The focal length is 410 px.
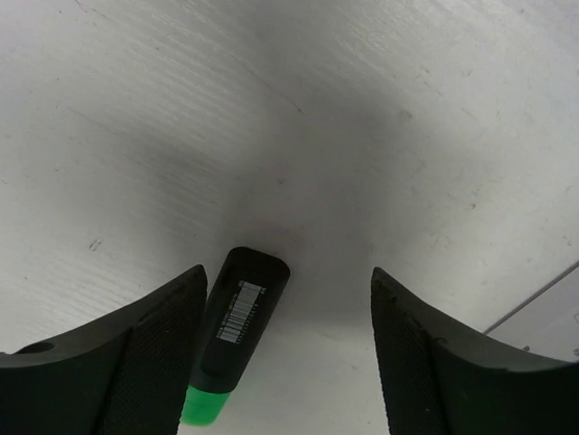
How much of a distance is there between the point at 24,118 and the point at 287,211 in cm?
8.8

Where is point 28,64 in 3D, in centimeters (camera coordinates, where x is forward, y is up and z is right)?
(12.1, 4.4, -7.5)

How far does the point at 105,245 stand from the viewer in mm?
158

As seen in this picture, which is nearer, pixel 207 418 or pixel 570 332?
pixel 570 332

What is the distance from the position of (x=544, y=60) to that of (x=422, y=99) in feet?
0.109

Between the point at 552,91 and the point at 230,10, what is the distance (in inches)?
3.63

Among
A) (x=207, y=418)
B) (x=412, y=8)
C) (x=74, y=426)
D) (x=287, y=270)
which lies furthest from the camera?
(x=207, y=418)

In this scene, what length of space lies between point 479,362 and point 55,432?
6.9 centimetres

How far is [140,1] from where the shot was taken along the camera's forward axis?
0.110 meters

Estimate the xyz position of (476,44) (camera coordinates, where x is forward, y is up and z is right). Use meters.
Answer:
(0.108, 0.046, 0.050)

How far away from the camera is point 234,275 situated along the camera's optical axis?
0.149 m

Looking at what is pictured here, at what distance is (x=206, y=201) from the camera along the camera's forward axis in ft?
0.469

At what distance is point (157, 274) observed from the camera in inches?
6.48

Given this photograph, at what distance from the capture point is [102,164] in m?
0.138

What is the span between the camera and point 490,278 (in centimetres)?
15.3

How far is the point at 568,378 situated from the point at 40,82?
14.4 cm

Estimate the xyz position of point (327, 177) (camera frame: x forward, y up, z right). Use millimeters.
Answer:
(134, 13, 13)

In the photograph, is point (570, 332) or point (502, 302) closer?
point (570, 332)

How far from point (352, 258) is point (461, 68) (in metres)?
0.074

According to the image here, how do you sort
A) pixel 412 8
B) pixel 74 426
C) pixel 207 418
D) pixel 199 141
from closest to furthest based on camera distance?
pixel 74 426, pixel 412 8, pixel 199 141, pixel 207 418

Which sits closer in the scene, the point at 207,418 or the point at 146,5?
the point at 146,5

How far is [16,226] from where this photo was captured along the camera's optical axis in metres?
0.156

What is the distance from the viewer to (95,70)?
12.1cm
